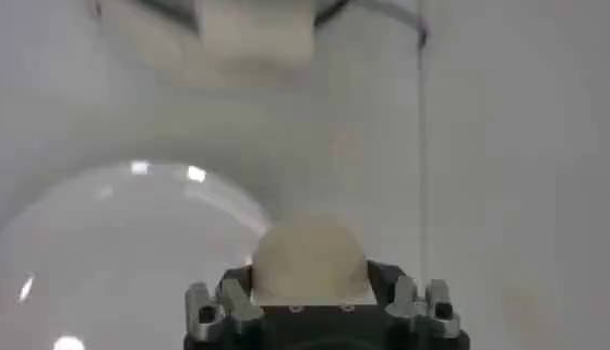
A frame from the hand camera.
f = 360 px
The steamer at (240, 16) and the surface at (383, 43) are 344 mm apart.
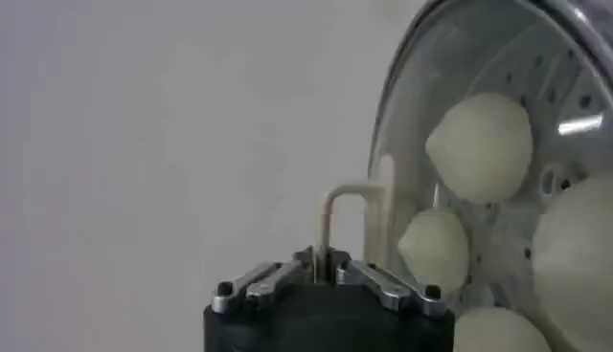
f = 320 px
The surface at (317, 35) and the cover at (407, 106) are 329 mm apart.
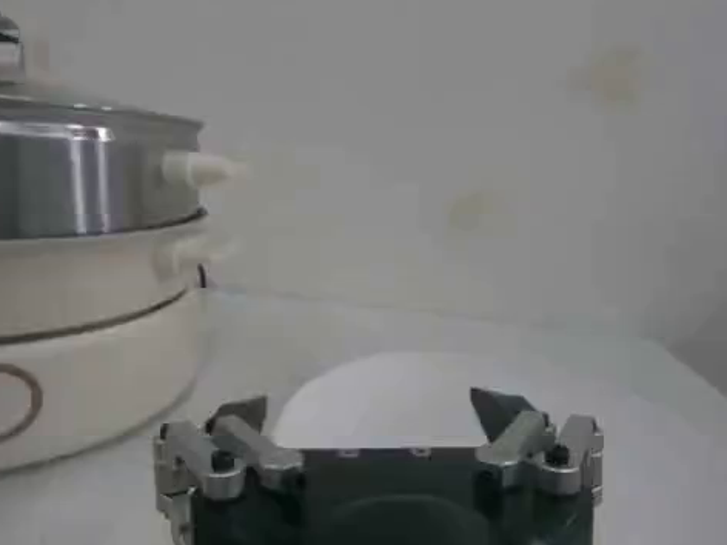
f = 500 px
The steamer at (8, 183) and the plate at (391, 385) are 309 mm apart.
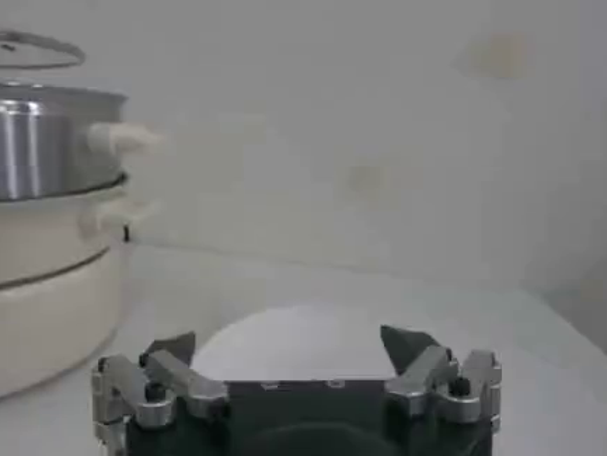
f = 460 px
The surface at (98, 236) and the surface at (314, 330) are 219 mm apart.
